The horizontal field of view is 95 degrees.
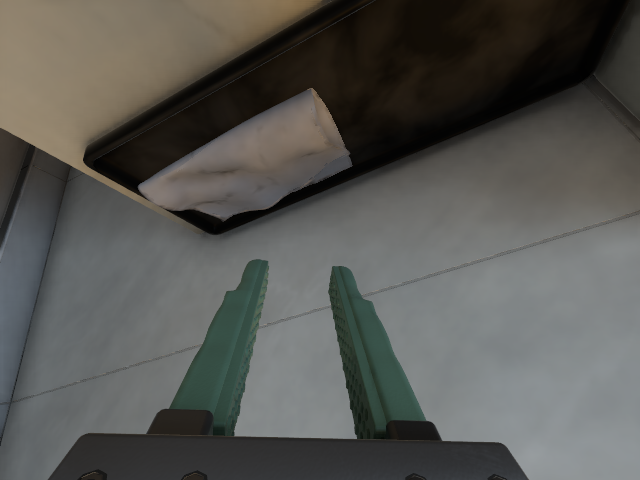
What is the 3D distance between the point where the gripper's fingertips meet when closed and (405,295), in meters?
0.084

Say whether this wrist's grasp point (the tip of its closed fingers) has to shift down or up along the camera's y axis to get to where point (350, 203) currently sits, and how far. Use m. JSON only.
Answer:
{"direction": "up", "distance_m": 0.052}

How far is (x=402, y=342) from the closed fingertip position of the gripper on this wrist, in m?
0.087

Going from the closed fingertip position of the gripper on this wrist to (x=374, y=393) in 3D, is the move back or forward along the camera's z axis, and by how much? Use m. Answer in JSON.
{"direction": "back", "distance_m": 0.085}

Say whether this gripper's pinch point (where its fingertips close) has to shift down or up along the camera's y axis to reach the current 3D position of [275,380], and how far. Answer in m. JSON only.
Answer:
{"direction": "down", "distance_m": 0.083}

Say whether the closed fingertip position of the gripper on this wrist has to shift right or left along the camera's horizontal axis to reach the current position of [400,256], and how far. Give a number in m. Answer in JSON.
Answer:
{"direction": "right", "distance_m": 0.071}

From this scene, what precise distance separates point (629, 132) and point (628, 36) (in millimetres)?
58

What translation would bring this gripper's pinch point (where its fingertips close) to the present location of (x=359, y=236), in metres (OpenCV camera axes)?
(0.043, -0.024, 0.070)

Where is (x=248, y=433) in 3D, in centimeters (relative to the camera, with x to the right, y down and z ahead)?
(-5.1, 13.8, 21.0)

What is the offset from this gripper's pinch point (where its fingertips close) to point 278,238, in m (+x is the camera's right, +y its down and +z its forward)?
(-0.026, -0.022, 0.098)

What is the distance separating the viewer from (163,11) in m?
0.134

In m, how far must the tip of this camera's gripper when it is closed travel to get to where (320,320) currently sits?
0.069

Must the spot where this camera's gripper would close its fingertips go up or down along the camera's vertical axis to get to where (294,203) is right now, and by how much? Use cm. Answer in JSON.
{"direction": "up", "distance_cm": 5.3}

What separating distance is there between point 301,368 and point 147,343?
0.159m

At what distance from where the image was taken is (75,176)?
444 millimetres

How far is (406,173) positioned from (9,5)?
0.238 metres

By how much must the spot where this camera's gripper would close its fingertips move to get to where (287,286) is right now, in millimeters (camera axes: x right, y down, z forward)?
(-15, 18, 76)

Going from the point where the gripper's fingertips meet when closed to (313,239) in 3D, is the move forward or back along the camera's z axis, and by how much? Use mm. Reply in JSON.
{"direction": "forward", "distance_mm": 84}

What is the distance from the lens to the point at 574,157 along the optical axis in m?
0.200

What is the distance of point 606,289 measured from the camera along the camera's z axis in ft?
0.550
